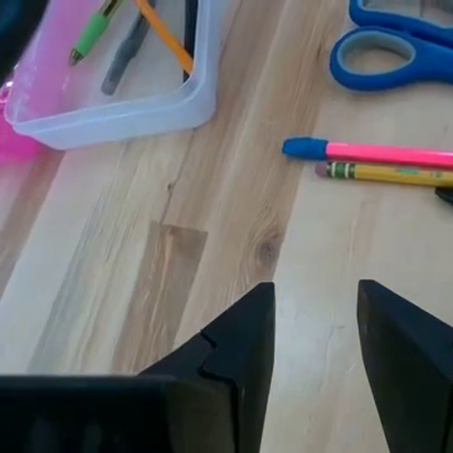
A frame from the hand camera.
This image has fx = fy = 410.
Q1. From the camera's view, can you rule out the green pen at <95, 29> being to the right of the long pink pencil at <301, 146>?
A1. Yes.

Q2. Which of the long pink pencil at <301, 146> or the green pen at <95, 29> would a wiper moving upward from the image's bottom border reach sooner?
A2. The long pink pencil.

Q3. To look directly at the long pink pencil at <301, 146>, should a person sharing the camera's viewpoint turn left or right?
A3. Right.

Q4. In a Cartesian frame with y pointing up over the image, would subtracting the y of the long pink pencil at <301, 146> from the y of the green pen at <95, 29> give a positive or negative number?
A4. Positive.

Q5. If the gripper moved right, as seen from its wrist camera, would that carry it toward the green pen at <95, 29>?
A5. No.

